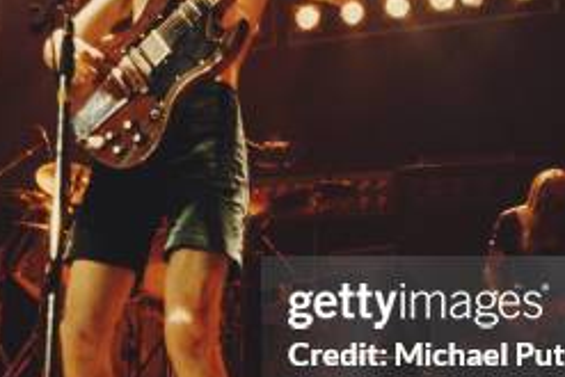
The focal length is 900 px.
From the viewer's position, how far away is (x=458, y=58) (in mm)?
7549

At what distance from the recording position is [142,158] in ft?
7.48

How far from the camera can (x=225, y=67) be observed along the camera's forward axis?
7.83 ft

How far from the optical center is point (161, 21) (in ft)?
7.75

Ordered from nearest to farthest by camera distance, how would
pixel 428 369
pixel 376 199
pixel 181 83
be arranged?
pixel 181 83 < pixel 428 369 < pixel 376 199

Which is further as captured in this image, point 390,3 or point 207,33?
point 390,3

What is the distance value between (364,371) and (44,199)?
2507 mm

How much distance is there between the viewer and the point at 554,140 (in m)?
7.23

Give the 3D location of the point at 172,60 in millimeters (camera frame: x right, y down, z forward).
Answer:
(-288, -336, 2329)

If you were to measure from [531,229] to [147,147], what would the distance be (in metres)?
3.86

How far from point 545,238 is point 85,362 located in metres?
3.91

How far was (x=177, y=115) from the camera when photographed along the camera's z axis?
2348 millimetres

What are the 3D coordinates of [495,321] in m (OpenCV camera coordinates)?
(1.29, 0.82, 5.87)

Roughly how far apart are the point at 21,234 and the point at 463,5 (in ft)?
13.1

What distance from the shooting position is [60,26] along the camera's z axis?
223cm

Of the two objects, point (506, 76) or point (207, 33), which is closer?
point (207, 33)

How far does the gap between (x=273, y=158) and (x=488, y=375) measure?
190 centimetres

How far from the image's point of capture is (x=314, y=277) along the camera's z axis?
253 inches

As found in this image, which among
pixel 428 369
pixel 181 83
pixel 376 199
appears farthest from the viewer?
pixel 376 199

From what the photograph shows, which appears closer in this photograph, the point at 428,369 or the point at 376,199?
the point at 428,369

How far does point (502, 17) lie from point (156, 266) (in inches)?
139

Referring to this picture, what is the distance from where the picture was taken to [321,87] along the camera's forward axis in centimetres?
777

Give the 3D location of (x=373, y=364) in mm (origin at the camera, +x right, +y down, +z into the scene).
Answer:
(557, 1110, 5857)
